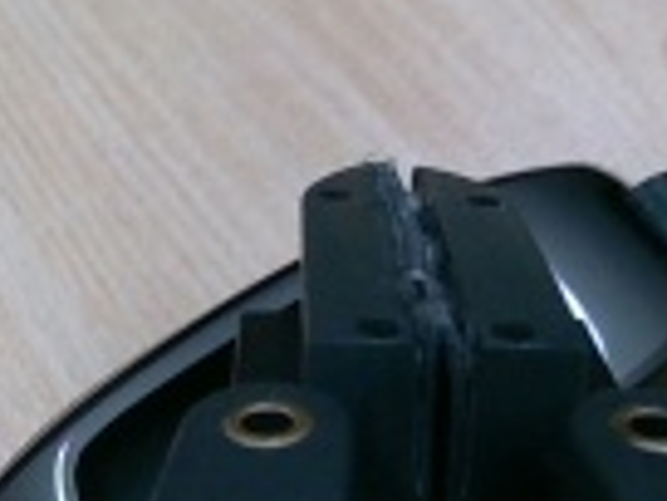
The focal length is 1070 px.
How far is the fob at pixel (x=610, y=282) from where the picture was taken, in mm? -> 107mm
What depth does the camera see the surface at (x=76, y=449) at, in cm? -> 9.5cm
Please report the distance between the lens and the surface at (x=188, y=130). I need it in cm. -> 16.2cm
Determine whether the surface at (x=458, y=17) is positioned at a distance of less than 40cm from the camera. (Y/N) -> Y
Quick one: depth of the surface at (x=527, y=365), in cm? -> 7.4cm
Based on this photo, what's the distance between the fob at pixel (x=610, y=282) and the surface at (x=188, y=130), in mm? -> 77mm
